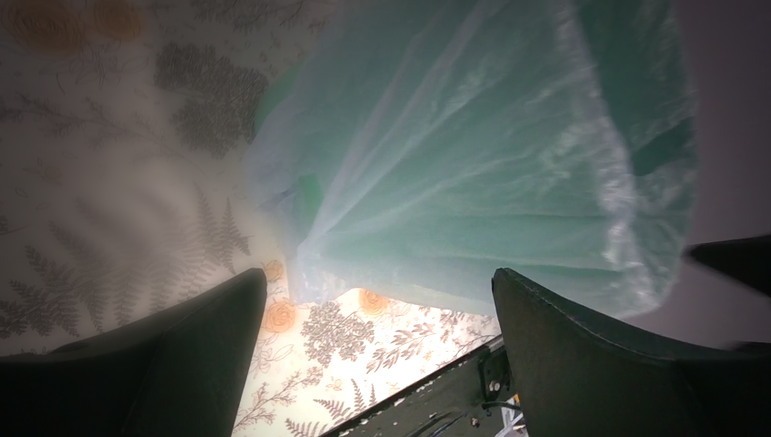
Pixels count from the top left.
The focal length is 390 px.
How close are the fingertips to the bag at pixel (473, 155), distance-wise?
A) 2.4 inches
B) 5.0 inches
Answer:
A
